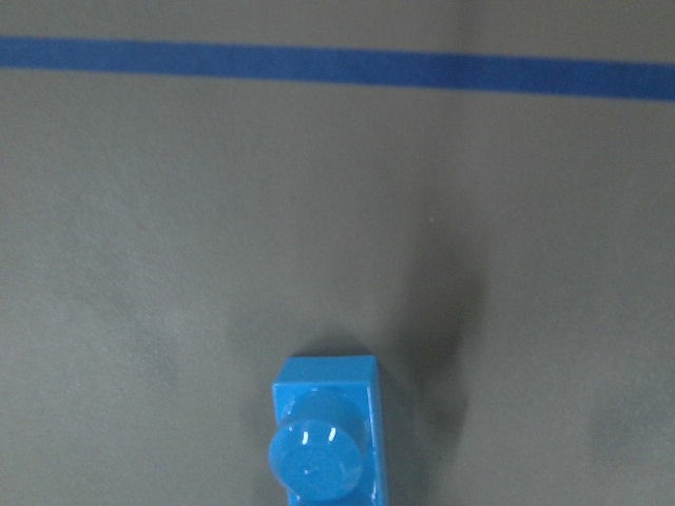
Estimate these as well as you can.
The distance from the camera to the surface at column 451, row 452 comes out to nineteen centimetres.
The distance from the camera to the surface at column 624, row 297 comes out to sixteen centimetres.
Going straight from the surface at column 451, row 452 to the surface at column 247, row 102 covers fifteen centimetres.
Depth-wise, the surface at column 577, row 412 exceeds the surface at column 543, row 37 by three centimetres.
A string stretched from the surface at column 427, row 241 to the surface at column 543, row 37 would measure seven centimetres.
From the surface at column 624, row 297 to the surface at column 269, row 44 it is fourteen centimetres.
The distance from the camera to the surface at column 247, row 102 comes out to sixteen centimetres.
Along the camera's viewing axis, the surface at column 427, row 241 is seventeen centimetres out.
